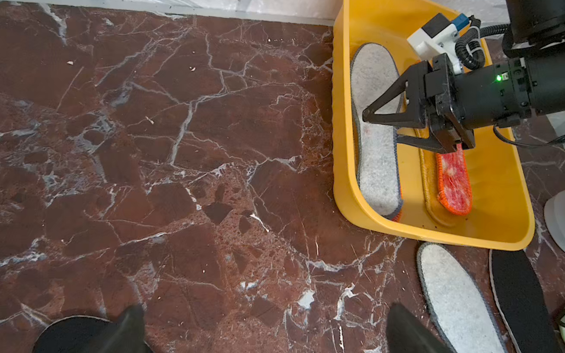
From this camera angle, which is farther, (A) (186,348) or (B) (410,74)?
(B) (410,74)

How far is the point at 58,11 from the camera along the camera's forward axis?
332 millimetres

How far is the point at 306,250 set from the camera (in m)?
0.339

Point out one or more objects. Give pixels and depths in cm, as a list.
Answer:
- red-white mottled insole (454, 184): 41.2 cm
- loose grey insole (465, 310): 37.4 cm
- boxed grey insole (375, 158): 37.5 cm
- storage box (341, 148): 33.4 cm

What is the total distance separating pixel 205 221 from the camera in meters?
0.313

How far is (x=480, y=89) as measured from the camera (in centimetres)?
29.1

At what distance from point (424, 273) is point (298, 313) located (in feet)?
0.555

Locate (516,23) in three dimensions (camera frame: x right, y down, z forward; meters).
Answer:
(0.214, -0.132, 0.270)

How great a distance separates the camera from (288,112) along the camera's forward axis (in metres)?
0.392

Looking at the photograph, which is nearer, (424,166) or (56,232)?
(56,232)

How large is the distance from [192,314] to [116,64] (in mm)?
280

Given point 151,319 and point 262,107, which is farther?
point 262,107

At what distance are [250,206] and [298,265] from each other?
0.263 feet

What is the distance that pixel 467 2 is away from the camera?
1.816 feet

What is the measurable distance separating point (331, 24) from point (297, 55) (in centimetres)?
10.4

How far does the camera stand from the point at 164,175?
31.4cm

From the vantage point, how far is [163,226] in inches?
11.74

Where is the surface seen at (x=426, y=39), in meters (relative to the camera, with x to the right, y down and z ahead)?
(0.174, -0.156, 0.353)
